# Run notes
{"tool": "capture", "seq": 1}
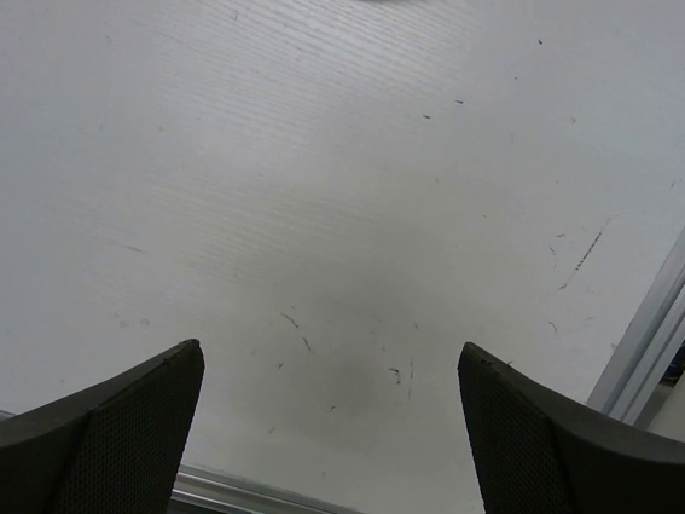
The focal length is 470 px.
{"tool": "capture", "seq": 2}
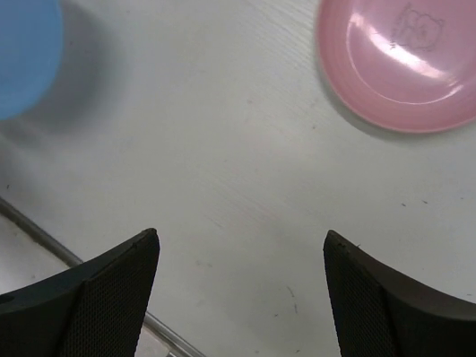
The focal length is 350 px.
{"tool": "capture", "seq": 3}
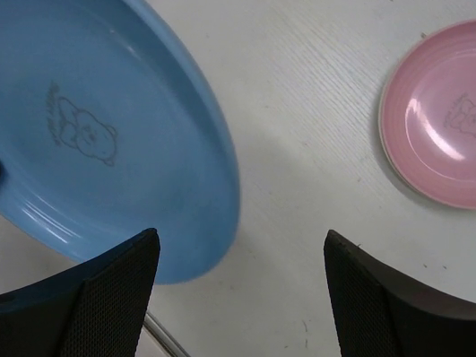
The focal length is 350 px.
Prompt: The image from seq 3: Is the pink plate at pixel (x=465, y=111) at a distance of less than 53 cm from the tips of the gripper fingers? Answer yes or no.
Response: Yes

